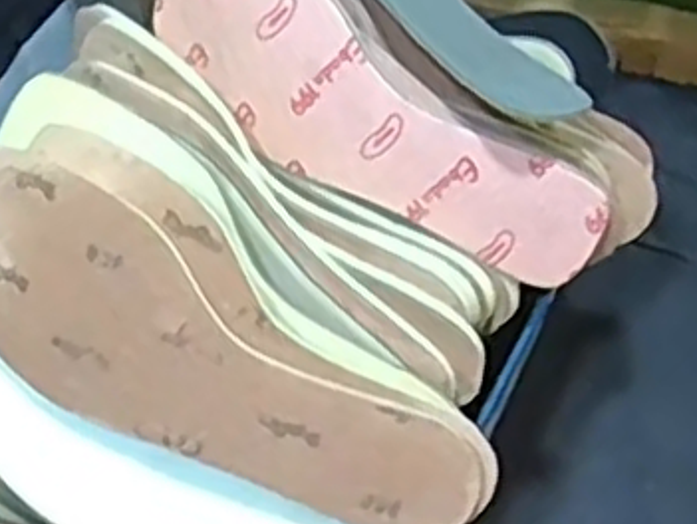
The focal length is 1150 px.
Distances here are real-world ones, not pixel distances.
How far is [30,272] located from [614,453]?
1.304 ft

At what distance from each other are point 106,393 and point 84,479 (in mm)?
43

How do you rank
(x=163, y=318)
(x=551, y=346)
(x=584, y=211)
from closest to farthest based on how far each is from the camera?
1. (x=163, y=318)
2. (x=584, y=211)
3. (x=551, y=346)

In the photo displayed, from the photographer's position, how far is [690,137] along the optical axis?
0.872 meters

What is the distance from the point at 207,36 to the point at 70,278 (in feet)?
0.487

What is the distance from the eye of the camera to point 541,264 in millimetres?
530

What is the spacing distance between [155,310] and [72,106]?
9.8 centimetres

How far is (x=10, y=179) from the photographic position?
0.462 meters

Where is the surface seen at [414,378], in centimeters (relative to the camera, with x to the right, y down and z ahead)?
(2.8, 4.9, 48.9)

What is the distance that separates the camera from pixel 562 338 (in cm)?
78.8

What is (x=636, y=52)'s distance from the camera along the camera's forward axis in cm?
95.5

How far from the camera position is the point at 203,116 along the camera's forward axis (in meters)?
0.507

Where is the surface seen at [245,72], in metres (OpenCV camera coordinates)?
(-0.049, -0.090, 0.539)

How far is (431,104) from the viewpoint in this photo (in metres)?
0.521

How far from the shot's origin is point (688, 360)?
0.751 metres

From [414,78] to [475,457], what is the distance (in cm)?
17.4

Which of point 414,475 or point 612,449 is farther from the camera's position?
point 612,449

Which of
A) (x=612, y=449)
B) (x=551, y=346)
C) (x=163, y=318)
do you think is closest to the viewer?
(x=163, y=318)

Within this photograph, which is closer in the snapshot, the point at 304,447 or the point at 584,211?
the point at 304,447

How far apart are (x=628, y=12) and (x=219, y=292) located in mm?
620

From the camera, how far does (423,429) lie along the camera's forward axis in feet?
1.475

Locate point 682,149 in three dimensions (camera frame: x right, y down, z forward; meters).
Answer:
(0.251, -0.085, 0.862)

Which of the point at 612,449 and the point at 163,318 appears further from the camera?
the point at 612,449
